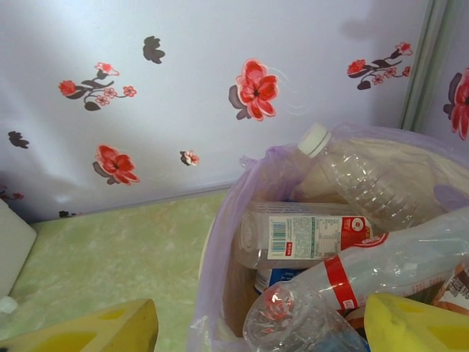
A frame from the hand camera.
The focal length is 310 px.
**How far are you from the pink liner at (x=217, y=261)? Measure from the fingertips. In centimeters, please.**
16.1 cm

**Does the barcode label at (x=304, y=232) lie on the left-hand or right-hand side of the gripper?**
Right

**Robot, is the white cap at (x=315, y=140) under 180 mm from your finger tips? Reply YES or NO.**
NO

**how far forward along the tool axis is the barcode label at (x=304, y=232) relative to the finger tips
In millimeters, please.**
167 mm

